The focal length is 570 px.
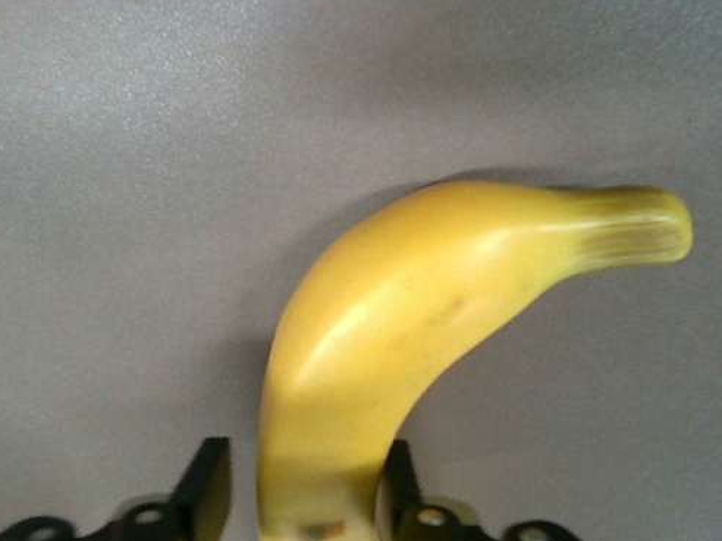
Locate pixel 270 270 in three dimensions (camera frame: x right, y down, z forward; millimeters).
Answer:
(-25, 0, 155)

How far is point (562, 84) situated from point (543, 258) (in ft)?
0.143

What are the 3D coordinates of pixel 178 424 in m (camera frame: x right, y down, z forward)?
(-0.057, 0.048, 0.176)

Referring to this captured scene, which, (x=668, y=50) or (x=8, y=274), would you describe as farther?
(x=8, y=274)

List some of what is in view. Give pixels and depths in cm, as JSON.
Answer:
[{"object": "banana", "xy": [452, 298], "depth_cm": 12.1}]

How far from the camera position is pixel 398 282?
0.397 feet

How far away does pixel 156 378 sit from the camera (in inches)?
6.71

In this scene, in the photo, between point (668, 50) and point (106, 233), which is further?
point (106, 233)

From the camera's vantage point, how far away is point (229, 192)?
0.148m

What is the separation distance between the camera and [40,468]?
18.6cm

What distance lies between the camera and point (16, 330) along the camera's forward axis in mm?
167

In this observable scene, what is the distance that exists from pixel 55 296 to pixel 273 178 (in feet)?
0.249

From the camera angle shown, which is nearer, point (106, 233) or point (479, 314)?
point (479, 314)

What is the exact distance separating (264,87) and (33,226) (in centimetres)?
7.7

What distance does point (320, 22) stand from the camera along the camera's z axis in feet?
0.434

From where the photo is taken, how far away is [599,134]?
13.8cm

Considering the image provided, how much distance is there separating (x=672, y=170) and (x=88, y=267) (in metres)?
0.156

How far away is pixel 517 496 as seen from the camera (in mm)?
177
